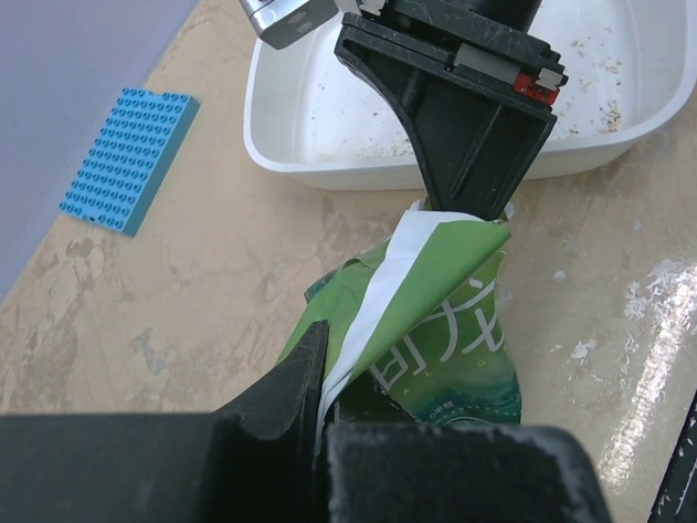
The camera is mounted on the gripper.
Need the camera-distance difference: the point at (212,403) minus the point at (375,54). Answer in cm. 22.3 centimeters
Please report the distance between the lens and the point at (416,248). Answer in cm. 11.1 centimeters
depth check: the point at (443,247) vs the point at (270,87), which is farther the point at (270,87)
